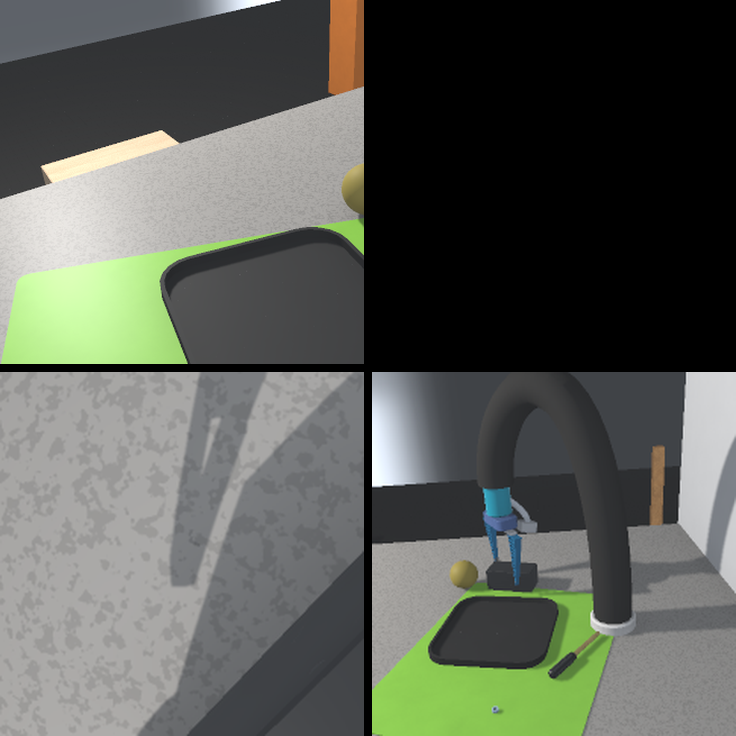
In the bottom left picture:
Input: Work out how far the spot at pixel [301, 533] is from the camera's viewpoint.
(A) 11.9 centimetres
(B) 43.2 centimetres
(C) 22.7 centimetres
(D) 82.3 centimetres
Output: (A)
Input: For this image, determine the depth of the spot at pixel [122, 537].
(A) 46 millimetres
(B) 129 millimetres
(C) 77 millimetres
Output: (B)
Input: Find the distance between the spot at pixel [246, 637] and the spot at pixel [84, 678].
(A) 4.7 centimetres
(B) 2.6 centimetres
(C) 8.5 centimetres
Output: (A)
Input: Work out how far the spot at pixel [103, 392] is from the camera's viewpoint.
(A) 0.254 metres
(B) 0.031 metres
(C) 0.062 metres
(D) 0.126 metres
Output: (D)
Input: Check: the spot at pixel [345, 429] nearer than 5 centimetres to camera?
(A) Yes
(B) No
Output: (B)
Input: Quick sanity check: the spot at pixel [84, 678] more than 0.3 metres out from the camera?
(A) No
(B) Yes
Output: (A)
